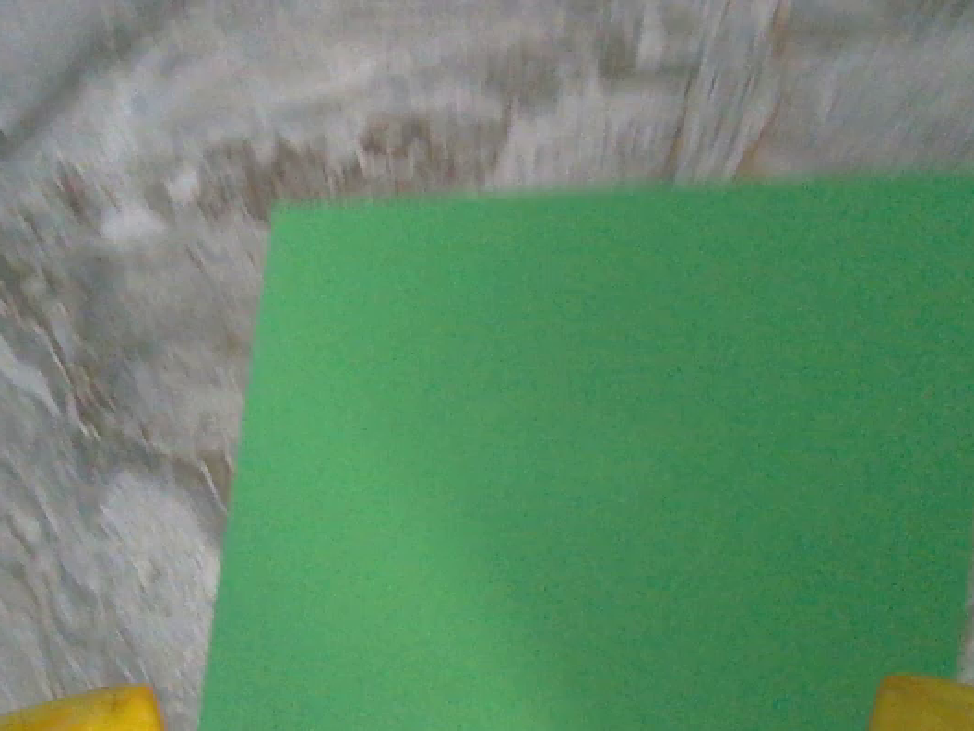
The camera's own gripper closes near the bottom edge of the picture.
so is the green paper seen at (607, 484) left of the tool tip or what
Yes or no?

no

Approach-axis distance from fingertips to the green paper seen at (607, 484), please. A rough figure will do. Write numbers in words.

eight centimetres

